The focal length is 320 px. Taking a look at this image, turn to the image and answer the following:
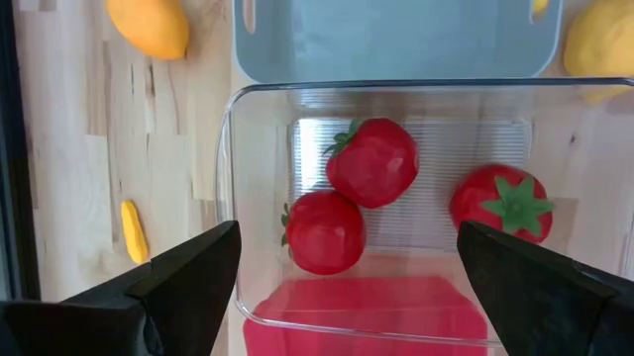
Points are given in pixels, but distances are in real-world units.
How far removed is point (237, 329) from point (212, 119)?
0.219 meters

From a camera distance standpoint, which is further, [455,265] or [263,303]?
[455,265]

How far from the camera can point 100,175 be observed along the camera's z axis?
0.329m

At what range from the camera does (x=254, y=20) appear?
0.230 meters

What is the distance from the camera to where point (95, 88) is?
12.38 inches

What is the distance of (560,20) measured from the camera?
0.183 meters

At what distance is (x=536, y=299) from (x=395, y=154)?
15.5 cm

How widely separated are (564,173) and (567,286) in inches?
9.99

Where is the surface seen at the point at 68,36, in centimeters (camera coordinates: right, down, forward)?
(-24.6, -14.2, 31.0)

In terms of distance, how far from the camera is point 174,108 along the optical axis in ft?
1.003

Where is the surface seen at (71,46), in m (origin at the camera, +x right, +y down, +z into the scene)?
(-0.244, -0.132, 0.311)

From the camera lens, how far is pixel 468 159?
0.898ft

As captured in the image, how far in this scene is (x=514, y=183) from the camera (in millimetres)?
223

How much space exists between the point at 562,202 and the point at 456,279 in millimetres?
110

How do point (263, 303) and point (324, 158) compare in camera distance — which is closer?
point (263, 303)

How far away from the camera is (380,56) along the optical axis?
0.883ft

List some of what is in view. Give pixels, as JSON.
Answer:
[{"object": "clear bin", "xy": [397, 198]}]
